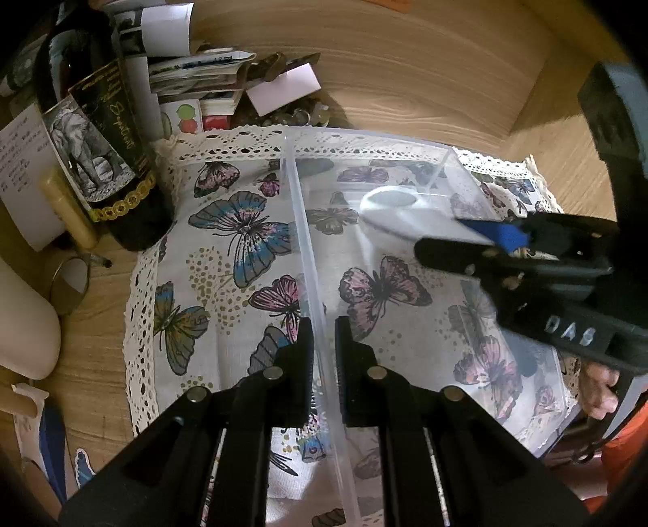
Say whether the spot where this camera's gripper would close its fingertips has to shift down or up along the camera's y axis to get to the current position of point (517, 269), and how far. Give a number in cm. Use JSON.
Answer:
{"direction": "up", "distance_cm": 3.2}

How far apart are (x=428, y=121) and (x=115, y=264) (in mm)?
475

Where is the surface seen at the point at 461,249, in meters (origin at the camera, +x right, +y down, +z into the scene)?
(0.071, -0.007, 0.115)

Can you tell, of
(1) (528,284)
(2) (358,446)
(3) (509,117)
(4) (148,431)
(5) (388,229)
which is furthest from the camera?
(3) (509,117)

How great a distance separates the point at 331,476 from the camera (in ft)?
0.39

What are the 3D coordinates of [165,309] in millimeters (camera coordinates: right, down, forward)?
(-121, 35, 159)

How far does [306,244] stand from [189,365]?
117mm

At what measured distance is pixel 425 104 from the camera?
316mm

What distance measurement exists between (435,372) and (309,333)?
0.408 ft

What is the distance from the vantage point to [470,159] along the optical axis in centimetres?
32.7

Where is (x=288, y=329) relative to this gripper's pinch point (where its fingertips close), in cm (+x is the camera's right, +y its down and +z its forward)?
(-2.5, 1.1, 3.7)

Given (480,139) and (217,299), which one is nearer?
(217,299)

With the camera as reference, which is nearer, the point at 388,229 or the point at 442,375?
the point at 442,375

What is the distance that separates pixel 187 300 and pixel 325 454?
0.480 feet

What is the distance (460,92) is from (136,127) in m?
0.44

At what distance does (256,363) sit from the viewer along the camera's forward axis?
151 millimetres

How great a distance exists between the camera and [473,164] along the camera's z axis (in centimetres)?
33.2

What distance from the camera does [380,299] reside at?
0.19 meters

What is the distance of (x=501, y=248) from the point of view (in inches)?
3.96

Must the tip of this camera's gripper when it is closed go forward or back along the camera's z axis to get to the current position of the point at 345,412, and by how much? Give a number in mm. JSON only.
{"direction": "back", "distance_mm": 61}

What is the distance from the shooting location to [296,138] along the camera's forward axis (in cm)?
17.3

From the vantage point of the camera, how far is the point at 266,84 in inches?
7.73

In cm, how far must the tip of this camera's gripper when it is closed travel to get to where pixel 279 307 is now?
5.5

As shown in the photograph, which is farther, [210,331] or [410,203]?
[410,203]

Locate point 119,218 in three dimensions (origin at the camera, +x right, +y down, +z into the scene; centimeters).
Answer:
(-16.1, -3.5, 14.4)

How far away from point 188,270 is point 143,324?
0.191 ft

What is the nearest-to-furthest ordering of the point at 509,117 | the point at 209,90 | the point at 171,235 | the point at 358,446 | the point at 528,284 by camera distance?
the point at 528,284 → the point at 358,446 → the point at 209,90 → the point at 171,235 → the point at 509,117
